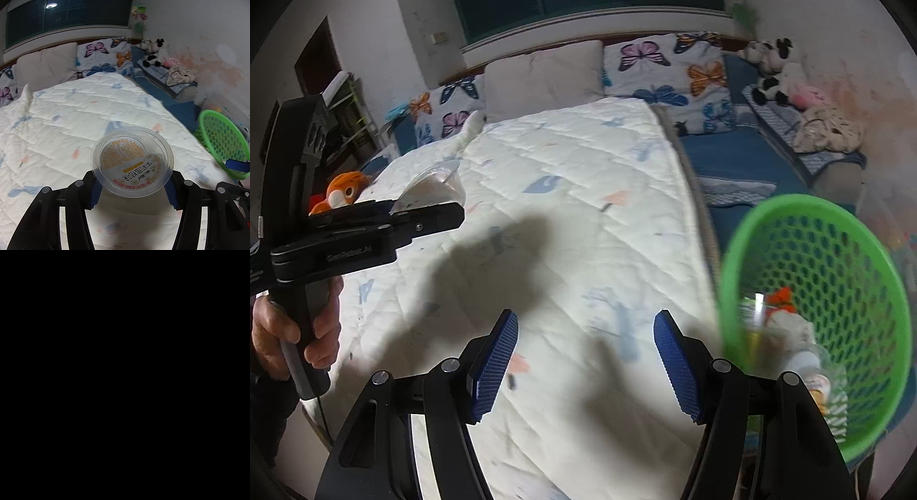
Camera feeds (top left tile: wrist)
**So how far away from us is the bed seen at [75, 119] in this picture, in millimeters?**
I'd say 261 millimeters.

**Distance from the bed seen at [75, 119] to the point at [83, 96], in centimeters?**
Just about 10.2 centimeters.

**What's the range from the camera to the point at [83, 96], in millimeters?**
It's about 334 millimeters away.

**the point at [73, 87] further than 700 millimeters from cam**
no

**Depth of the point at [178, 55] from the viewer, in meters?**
Somewhere near 0.987 meters.

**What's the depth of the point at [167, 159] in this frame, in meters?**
Roughly 0.093 meters from the viewpoint.

